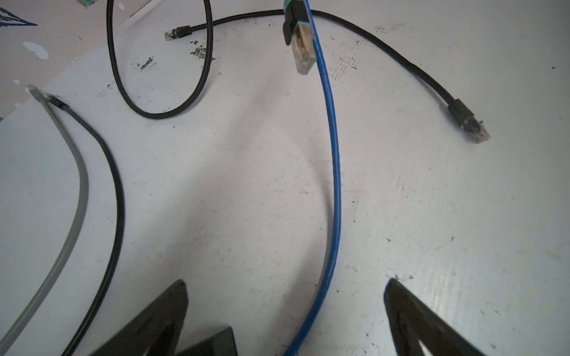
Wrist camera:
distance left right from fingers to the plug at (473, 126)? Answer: 17.5 centimetres to the right
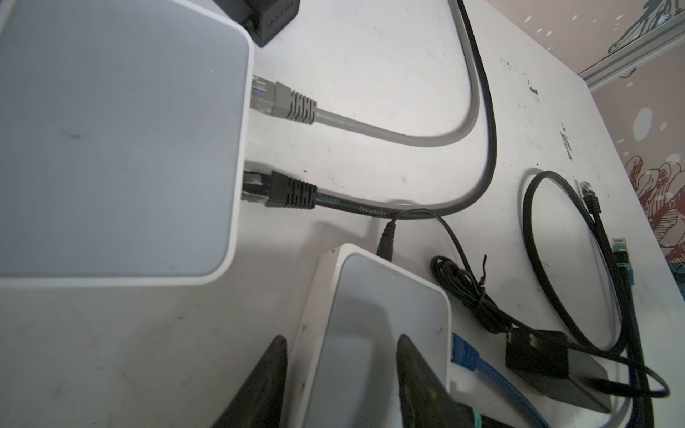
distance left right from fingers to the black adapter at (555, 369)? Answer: 12.7 centimetres to the right
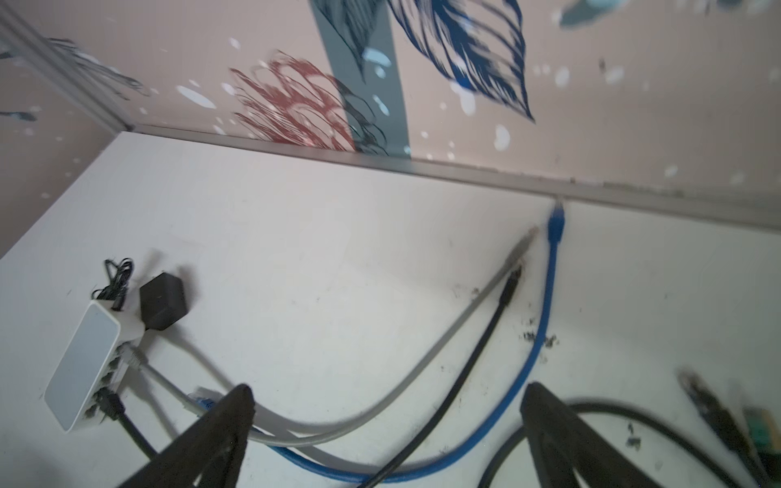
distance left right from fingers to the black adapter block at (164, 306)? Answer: 24.4 centimetres to the left
